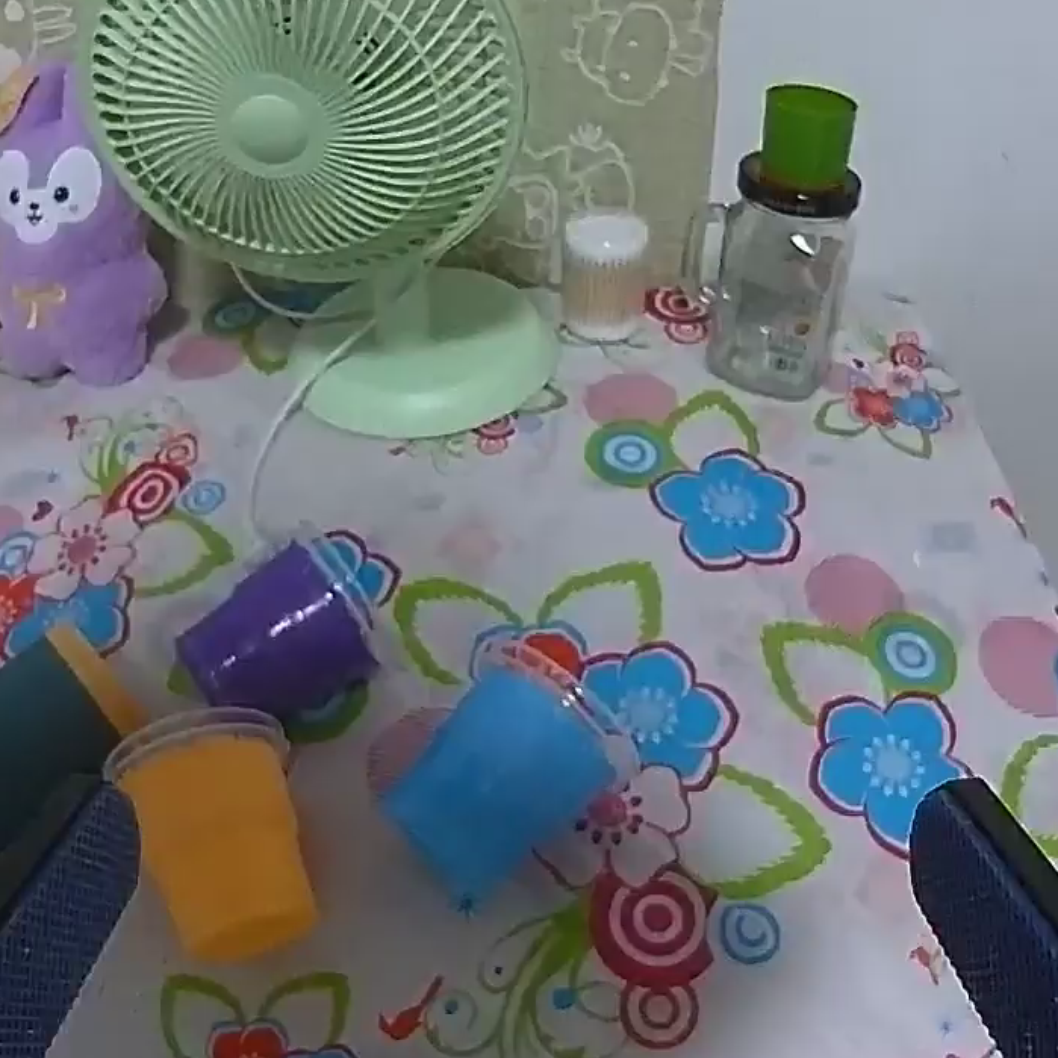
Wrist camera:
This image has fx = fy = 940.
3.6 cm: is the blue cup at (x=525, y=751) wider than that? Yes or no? Yes
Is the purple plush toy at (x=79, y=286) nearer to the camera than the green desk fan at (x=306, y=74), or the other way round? The green desk fan
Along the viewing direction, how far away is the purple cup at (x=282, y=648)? 37 cm
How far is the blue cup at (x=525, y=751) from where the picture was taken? 33 cm
